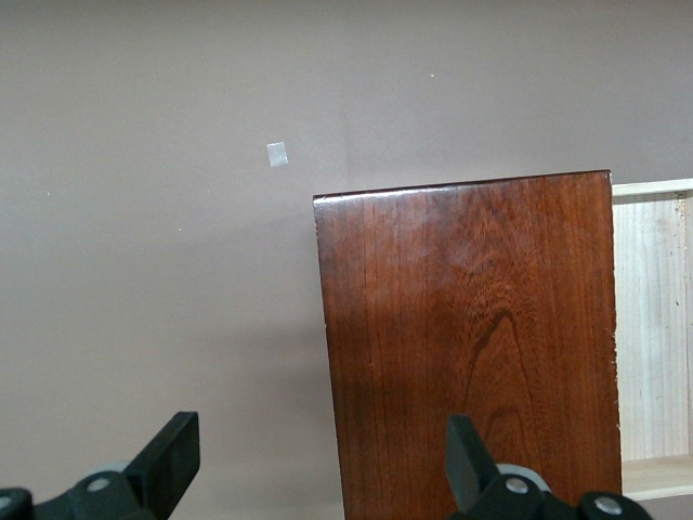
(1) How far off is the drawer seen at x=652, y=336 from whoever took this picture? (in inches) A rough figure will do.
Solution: Approximately 18 inches.
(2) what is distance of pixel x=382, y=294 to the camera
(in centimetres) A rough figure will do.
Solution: Approximately 36 centimetres.
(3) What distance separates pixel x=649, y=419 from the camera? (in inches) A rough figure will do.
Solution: Approximately 19 inches.
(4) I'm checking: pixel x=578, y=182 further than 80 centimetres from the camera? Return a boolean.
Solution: False
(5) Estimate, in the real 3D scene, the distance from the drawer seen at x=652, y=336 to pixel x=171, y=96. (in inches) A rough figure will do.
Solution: Approximately 26 inches.
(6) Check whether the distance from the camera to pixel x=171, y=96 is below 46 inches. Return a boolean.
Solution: True
